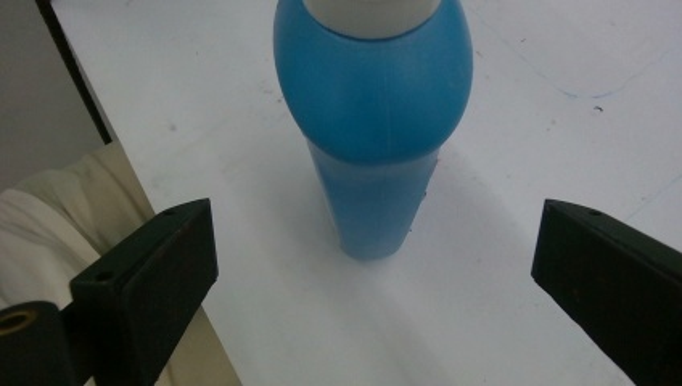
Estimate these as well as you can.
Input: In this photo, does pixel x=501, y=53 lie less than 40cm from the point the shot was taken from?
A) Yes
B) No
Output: A
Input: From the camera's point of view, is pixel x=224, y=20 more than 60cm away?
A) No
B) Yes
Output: A
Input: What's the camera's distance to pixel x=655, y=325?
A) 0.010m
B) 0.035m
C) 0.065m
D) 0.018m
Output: C
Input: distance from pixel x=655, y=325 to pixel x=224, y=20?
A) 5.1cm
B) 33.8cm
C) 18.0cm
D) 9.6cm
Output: B
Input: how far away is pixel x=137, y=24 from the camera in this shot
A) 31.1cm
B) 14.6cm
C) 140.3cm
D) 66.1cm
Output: A
